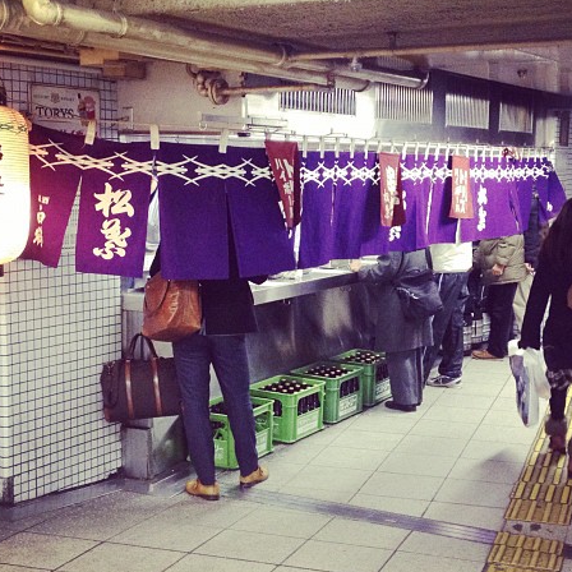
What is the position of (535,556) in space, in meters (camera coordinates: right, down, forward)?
(1.86, 2.01, 6.89)

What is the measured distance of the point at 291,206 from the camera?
7751 mm

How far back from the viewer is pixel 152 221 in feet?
32.2

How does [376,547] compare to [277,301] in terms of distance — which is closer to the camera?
[376,547]

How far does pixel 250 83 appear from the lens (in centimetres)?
776

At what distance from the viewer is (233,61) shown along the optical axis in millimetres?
6820

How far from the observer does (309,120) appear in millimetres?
8996

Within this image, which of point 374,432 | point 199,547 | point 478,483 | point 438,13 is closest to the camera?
point 438,13

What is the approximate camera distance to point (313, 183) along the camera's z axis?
8190mm

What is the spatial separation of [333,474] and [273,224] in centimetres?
265

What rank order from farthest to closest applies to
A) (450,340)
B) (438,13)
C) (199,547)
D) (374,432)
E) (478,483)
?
1. (450,340)
2. (374,432)
3. (478,483)
4. (199,547)
5. (438,13)

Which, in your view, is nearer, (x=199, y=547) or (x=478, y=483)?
(x=199, y=547)

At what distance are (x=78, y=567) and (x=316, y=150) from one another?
438 centimetres

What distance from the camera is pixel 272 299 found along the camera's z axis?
30.9ft

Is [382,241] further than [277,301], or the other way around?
[277,301]

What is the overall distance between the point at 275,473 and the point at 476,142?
6562 mm

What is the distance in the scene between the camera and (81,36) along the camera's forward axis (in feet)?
20.1

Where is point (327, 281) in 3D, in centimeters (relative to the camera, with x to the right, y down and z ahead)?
(46, -5, 1041)

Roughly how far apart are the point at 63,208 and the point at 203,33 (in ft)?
5.89

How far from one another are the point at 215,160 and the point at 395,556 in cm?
330

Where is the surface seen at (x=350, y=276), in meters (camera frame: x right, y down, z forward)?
(0.76, -0.11, 11.01)

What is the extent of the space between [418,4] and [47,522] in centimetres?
491

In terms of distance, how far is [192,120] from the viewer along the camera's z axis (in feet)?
25.3
